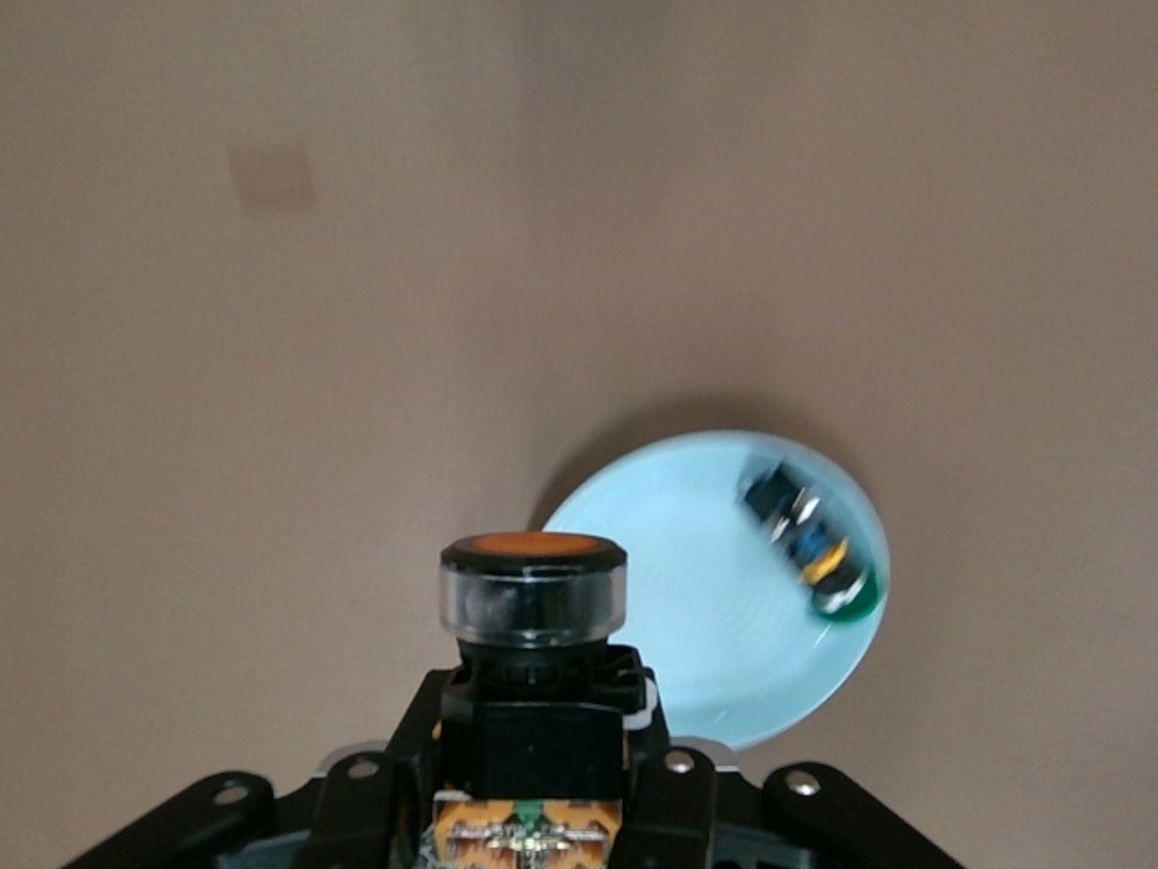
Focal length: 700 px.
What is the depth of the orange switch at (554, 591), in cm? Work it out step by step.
Actual size ≈ 3.5 cm
Opposite edges: (440, 591), (625, 591)
Size in pixels = 625 - 440 = 185 px
Distance = focal length · actual size / size in pixels = 700 · 3.5 / 185 = 13.2 cm
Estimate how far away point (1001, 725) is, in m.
0.412
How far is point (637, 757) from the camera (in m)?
0.121
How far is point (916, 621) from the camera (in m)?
0.378
